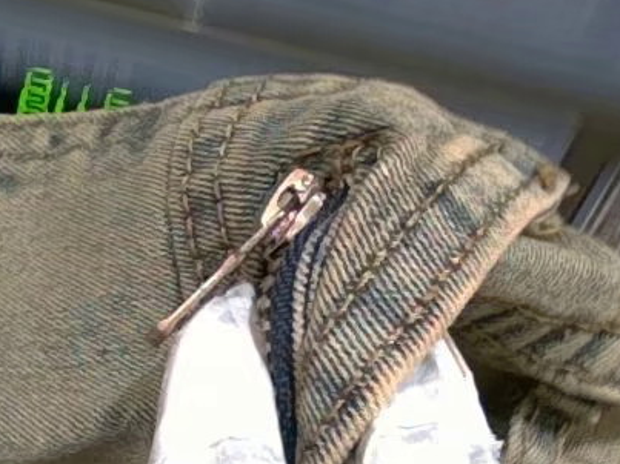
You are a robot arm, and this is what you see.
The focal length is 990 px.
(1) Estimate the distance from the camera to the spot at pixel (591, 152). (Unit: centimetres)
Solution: The spot at pixel (591, 152) sits about 31.7 cm away.
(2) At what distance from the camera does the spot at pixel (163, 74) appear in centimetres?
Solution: Close to 28.8 cm.
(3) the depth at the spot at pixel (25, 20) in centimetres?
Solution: About 27.3 cm.
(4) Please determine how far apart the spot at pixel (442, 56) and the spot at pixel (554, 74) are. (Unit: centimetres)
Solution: approx 3.4 cm
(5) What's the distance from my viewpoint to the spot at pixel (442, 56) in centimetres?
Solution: Its depth is about 28.9 cm.
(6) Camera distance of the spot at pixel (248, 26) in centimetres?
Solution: I'd estimate 27.8 cm.
